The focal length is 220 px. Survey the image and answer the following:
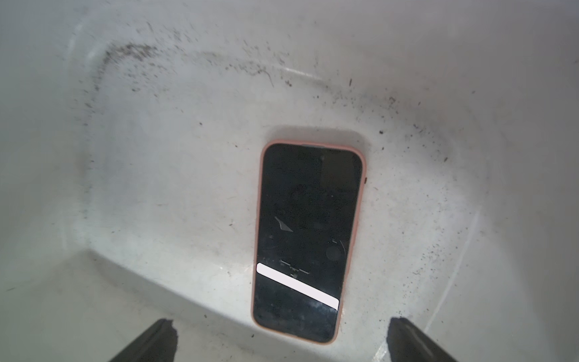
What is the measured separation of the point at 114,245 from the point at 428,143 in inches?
11.29

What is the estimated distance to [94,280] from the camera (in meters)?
0.224

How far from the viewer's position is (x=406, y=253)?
0.165 metres

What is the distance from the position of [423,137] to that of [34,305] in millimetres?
338

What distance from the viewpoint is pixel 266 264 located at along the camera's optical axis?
187mm

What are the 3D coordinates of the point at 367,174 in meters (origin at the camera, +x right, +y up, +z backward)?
(0.055, 0.004, -0.160)

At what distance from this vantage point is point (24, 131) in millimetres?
162

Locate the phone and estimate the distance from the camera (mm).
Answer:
(309, 241), 176 mm

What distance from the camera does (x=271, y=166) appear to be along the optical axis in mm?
170

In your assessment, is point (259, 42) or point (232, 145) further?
point (232, 145)

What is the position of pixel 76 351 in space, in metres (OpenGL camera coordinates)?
(-0.185, -0.138, -0.184)

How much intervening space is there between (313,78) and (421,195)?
0.104 m

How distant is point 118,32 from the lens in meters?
0.168

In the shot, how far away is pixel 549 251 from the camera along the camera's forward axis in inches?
5.83

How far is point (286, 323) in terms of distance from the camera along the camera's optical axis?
0.193 meters

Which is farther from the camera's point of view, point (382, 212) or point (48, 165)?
point (48, 165)

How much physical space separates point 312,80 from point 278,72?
24 mm
